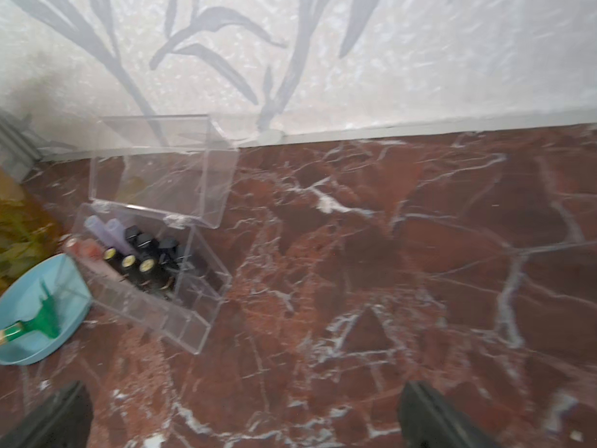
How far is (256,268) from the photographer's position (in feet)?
1.243

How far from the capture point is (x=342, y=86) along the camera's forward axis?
444 mm

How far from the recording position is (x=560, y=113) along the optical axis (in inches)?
16.40

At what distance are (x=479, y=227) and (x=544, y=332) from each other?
9.5 cm

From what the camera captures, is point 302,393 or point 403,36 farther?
point 403,36

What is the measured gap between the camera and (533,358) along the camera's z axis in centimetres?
28.7

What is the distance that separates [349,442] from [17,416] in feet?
1.210

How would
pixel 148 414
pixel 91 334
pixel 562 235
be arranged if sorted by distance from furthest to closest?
1. pixel 91 334
2. pixel 562 235
3. pixel 148 414

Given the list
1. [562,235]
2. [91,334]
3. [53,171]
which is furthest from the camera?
[53,171]

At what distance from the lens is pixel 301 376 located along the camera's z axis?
0.308 m

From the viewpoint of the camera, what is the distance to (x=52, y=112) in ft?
1.868

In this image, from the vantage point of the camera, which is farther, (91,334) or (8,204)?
(8,204)

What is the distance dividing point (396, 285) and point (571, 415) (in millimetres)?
134

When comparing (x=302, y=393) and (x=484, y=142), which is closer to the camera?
(x=302, y=393)

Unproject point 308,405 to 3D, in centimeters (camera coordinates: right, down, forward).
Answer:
(0.6, 14.5, 29.6)

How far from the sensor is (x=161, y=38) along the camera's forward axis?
1.387 feet

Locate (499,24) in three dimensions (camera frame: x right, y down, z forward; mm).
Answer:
(201, -192, 368)

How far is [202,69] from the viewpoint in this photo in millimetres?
452

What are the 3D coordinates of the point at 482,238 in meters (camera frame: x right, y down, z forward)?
(0.169, 0.012, 0.346)

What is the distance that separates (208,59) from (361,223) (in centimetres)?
29.6

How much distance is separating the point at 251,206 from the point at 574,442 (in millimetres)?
336

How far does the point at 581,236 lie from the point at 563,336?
0.090m

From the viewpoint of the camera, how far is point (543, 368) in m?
0.284
